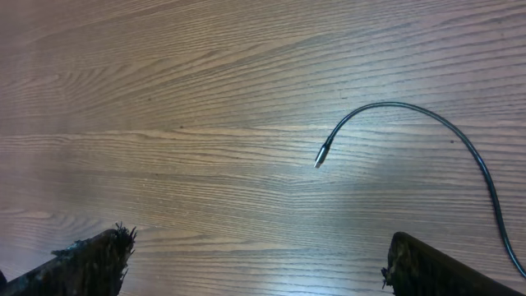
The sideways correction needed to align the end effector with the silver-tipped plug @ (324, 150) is 8.1 cm to the right.
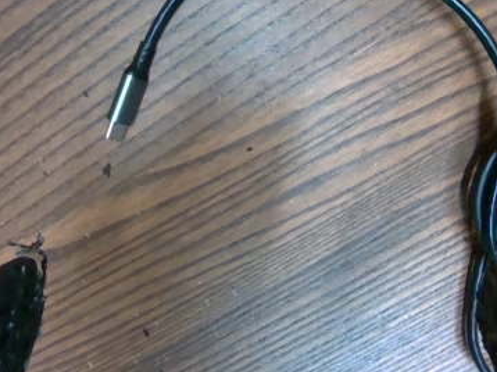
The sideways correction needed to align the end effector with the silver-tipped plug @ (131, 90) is 5.8 cm to the left.
